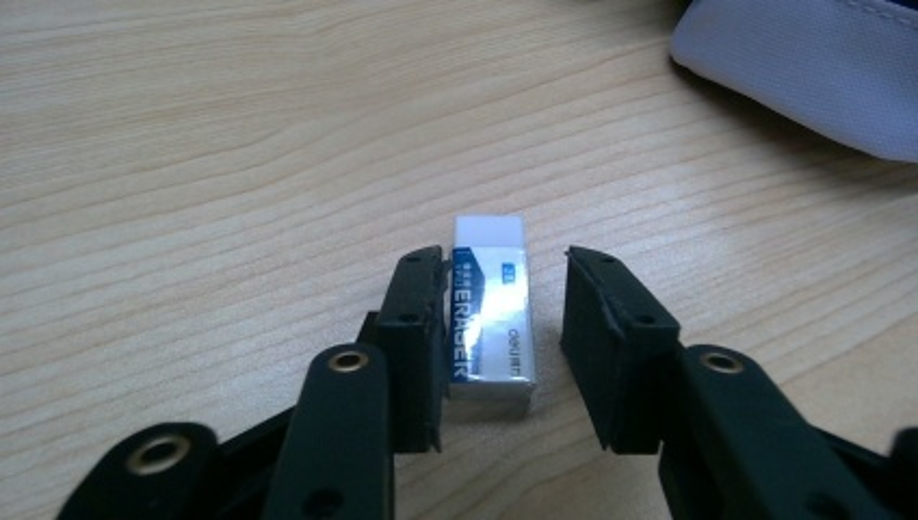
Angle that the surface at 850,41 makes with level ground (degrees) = 77
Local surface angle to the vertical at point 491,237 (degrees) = 86
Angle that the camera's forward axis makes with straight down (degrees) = 32
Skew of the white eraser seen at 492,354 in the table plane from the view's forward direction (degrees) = 2
